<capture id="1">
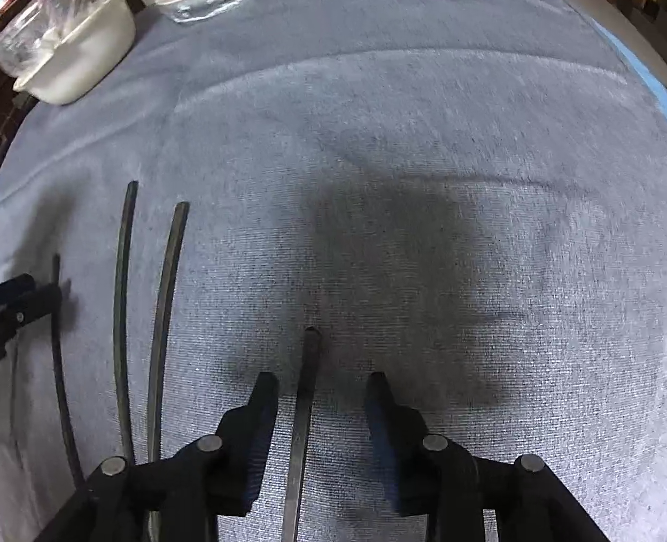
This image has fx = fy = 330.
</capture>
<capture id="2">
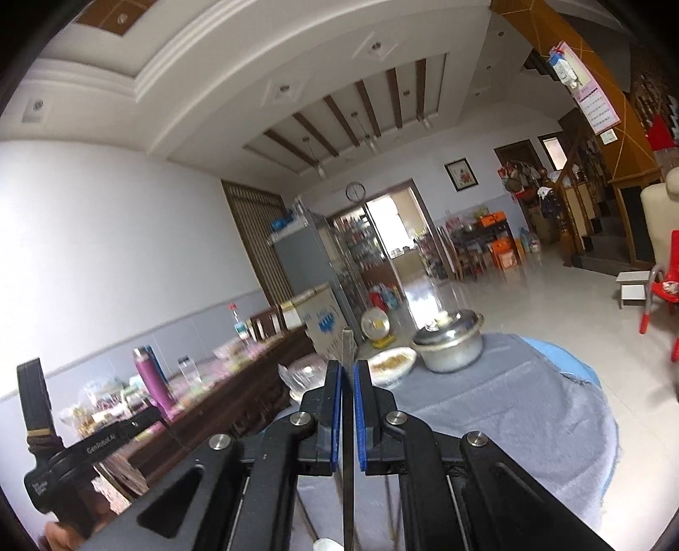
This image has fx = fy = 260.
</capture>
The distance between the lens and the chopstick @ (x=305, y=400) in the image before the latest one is 125 millimetres.
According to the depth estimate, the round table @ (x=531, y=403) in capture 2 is 370 millimetres from the camera.
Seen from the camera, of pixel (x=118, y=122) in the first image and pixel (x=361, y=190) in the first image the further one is pixel (x=118, y=122) in the first image.
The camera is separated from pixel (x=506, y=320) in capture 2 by 2007 millimetres.
